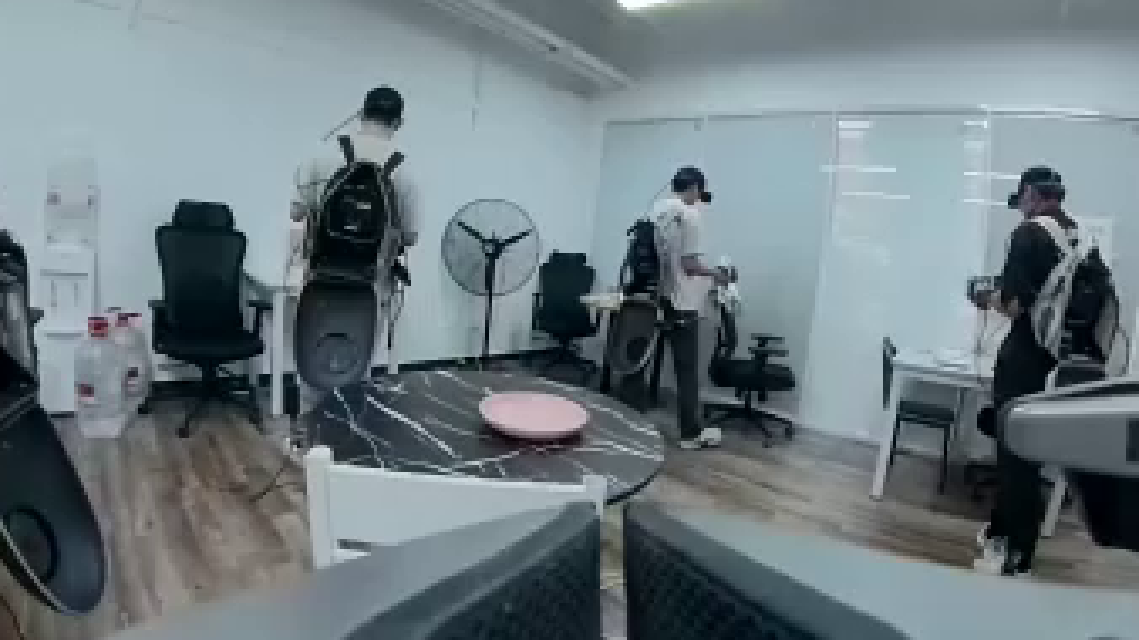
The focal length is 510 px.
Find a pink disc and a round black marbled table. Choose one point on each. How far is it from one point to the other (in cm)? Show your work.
Pink disc: pixel (530, 412), depth ≈ 114.7 cm
Round black marbled table: pixel (395, 426), depth ≈ 99.5 cm
Difference in the image plane ≈ 26.5 cm
Depth difference = 114.7 − 99.5 = 15.2 cm
Straight-line distance = √(difference in the image plane² + depth difference²) = √(26.5² + 15.2²) = 30.5 cm
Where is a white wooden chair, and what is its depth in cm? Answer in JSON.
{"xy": [406, 500], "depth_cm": 54.8}
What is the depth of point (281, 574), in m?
1.290
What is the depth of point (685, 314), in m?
2.934
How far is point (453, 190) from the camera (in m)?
3.832
